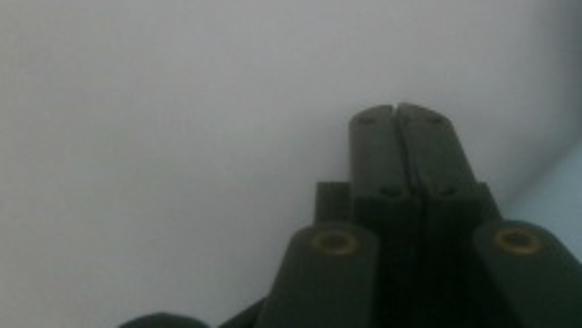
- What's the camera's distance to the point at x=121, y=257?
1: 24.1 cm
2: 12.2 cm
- 2
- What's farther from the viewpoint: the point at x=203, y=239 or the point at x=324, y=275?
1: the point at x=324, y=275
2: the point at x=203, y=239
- 2
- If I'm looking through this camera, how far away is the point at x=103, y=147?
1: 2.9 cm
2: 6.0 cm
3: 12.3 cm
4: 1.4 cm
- 3
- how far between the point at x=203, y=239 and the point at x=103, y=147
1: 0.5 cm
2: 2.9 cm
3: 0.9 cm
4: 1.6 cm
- 2
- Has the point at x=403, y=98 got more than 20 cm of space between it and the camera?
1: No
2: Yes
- 1
